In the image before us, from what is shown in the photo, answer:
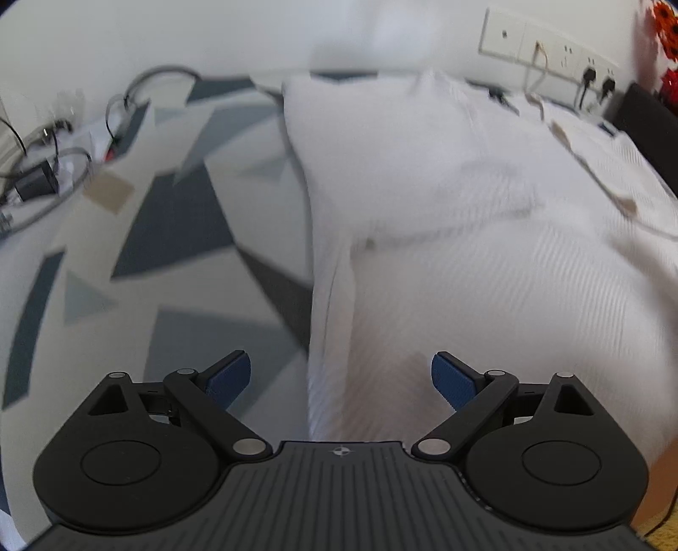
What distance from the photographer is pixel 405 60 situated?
1.387 ft

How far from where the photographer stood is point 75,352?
15.6cm

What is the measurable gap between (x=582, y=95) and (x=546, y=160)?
446 millimetres

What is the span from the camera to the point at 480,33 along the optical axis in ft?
1.246

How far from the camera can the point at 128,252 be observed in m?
0.211

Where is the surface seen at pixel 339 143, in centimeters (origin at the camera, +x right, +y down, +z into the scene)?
(-0.2, -11.6, 25.5)

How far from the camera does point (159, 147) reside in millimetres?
298

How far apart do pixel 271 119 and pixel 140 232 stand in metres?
0.190

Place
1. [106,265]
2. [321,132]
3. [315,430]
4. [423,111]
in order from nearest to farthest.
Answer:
1. [315,430]
2. [106,265]
3. [321,132]
4. [423,111]

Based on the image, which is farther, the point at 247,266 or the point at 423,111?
the point at 423,111

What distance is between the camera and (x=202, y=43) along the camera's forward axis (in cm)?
34.3

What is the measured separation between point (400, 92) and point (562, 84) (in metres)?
0.447

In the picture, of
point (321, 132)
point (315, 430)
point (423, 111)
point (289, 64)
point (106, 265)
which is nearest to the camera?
point (315, 430)

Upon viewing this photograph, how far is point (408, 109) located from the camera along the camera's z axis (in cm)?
31.4

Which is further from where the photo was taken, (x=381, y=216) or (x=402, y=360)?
(x=381, y=216)

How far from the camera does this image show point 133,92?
359 millimetres

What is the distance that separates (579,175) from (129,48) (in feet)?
2.167

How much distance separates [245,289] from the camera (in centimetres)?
19.3

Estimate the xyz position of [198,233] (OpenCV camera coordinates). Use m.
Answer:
(-0.108, -0.035, 0.221)

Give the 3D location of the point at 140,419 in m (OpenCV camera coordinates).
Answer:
(-0.049, 0.034, 0.061)

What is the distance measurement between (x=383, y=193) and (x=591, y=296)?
186mm

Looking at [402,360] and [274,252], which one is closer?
[402,360]

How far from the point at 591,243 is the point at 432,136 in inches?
7.38
